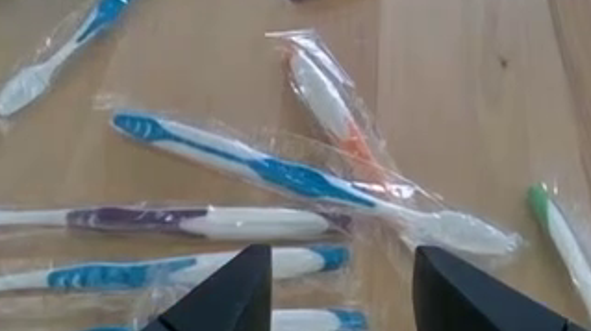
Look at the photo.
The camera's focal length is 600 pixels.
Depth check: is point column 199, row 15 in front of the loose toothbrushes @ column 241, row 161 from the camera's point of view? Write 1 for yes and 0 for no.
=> 0
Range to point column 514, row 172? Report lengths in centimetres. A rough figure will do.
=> Around 27 centimetres.
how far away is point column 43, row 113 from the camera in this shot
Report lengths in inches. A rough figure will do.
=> That's 12 inches.
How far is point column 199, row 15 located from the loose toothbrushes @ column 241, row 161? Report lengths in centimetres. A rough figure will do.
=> About 11 centimetres.
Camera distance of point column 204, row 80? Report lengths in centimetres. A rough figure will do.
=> Its depth is about 31 centimetres.
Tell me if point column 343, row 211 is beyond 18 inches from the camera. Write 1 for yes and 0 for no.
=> 0
